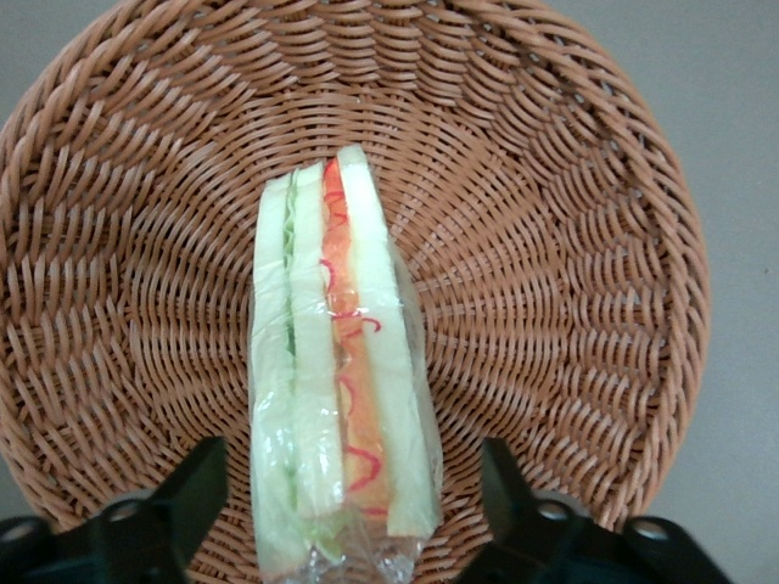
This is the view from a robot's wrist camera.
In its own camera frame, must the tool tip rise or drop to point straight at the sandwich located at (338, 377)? up
